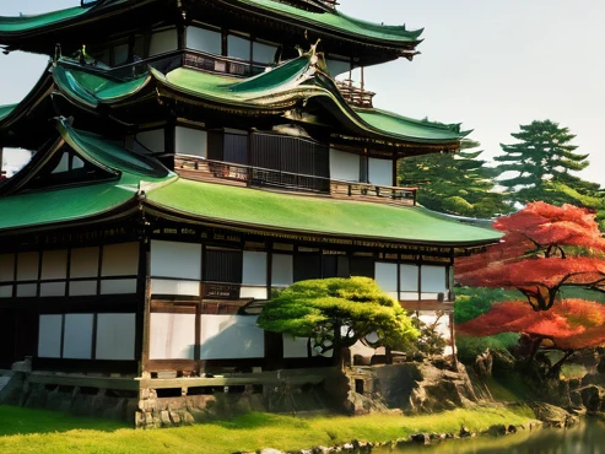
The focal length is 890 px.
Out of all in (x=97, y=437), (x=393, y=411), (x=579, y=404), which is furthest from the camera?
(x=579, y=404)

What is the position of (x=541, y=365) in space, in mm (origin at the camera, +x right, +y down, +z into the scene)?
(8292, 4787, 30350)

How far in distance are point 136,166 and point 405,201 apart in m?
9.39

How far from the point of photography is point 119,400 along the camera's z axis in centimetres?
2157

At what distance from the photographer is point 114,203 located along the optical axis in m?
20.9

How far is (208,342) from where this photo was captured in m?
22.8

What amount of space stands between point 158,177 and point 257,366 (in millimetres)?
5422

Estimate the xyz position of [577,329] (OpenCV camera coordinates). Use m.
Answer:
(9.15, 3.44, 28.94)

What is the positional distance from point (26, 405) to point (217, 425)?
5.09m

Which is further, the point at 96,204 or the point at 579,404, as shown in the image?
the point at 579,404

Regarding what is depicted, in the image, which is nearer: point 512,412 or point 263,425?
point 263,425

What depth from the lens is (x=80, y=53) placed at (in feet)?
93.3

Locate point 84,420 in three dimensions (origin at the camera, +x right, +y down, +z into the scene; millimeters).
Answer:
(-4701, 4217, 21347)

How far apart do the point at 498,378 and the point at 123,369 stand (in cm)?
1306

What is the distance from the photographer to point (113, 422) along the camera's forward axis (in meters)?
21.0

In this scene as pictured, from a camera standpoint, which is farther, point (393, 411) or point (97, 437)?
point (393, 411)

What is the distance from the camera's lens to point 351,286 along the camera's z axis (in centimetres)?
2238

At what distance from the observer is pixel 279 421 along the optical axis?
22.3 meters

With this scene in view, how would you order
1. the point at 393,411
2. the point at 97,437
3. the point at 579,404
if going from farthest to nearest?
the point at 579,404 > the point at 393,411 > the point at 97,437

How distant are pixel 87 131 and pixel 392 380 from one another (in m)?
11.0

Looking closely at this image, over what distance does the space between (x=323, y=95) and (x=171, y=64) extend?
4425mm

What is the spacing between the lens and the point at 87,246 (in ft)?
76.3

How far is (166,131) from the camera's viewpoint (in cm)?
2457
